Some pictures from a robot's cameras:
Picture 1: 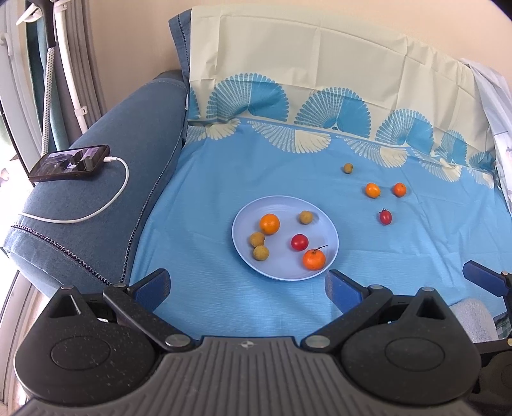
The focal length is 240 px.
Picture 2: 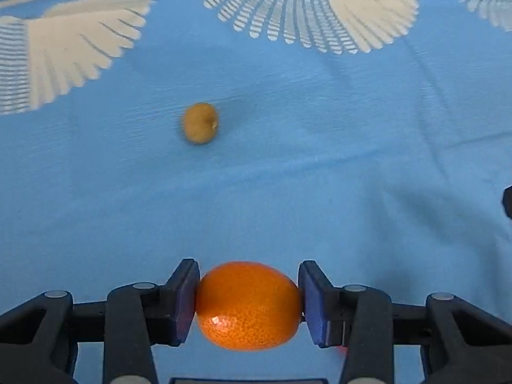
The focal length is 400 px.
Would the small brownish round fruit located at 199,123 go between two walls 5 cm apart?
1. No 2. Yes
2
